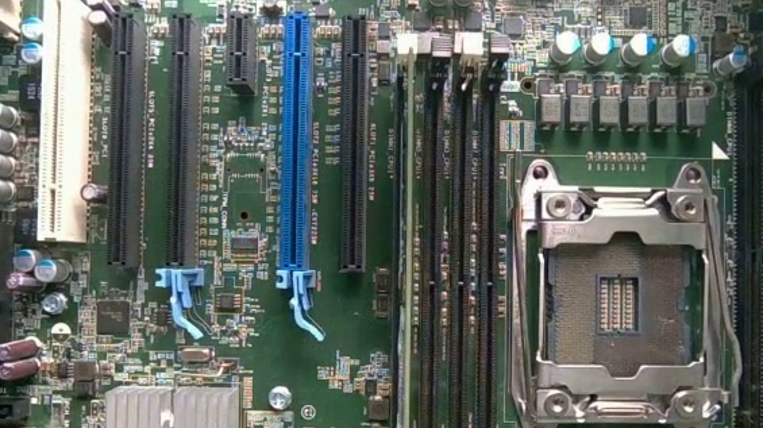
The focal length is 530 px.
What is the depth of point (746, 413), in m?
0.188
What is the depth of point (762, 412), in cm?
19.1
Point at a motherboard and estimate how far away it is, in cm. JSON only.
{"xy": [358, 203], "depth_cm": 19.0}
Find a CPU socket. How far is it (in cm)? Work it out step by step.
Pixel: (613, 320)
Edges: (617, 188), (617, 423)
Span in pixels = 423 − 188 = 235 px
Physical span ≈ 8.4 cm
Distance from the camera = focal length × physical span ÷ span in pixels = 530 × 8.4 ÷ 235 = 18.9 cm
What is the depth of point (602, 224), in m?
0.186
